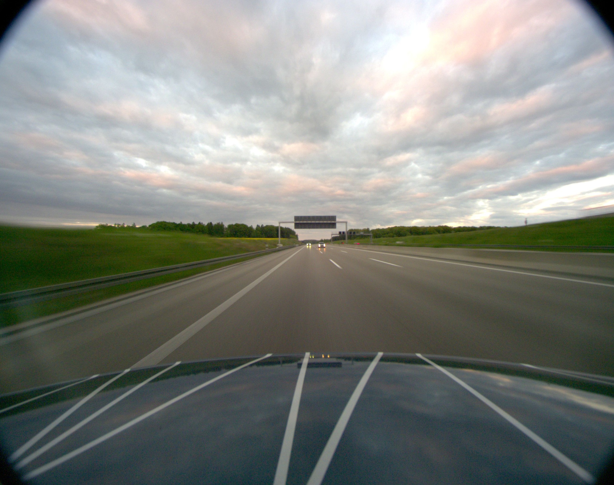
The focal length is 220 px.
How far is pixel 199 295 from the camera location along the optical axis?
7.24 meters

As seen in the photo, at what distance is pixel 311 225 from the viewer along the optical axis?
66.9 metres

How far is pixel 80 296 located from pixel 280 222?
61618mm

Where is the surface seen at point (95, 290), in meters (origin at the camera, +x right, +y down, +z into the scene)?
(-5.53, 1.18, 5.60)

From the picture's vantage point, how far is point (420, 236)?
228 ft

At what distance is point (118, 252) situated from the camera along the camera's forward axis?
35.2 ft

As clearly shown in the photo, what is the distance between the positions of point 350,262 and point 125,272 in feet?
45.4

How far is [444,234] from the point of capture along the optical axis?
57436 millimetres

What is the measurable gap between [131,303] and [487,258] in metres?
16.7

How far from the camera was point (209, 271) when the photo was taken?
12.7 m

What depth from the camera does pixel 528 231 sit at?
34.9 metres

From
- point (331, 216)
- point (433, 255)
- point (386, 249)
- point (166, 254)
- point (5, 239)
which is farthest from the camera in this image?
point (331, 216)

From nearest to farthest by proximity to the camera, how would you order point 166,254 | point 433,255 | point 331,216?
point 166,254 → point 433,255 → point 331,216

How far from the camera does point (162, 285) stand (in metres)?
8.87

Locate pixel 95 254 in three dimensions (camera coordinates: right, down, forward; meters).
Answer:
(-9.38, 0.42, 9.52)

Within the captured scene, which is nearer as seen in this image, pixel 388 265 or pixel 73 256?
pixel 73 256

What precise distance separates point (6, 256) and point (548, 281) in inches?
727

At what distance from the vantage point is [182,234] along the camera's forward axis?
1959 centimetres

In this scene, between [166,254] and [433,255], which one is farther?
[433,255]

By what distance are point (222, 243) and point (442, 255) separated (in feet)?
69.7

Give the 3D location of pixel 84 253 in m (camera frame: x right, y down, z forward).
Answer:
(-9.41, 0.37, 9.08)

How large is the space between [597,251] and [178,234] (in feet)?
140

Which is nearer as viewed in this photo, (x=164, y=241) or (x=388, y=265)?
(x=388, y=265)
